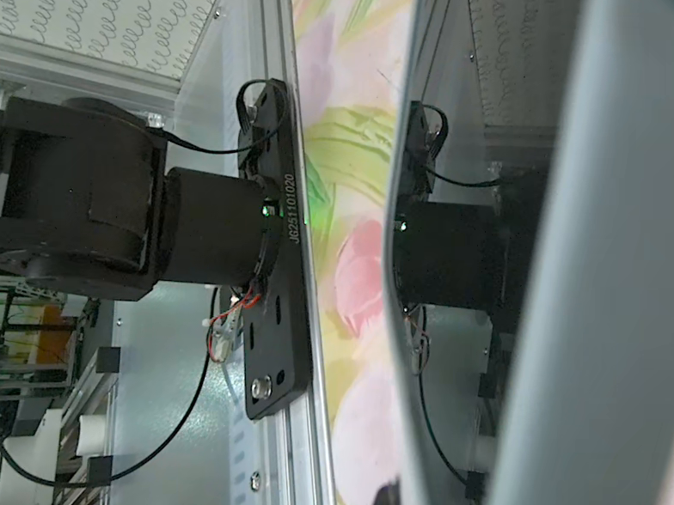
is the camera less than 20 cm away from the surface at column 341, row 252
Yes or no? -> No
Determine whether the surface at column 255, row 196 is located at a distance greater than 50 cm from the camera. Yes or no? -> No
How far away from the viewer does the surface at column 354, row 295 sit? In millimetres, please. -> 283 mm
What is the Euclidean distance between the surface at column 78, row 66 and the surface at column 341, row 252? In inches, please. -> 19.5 in
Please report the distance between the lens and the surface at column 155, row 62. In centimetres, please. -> 67.8 cm
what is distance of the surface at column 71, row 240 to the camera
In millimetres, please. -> 298 mm
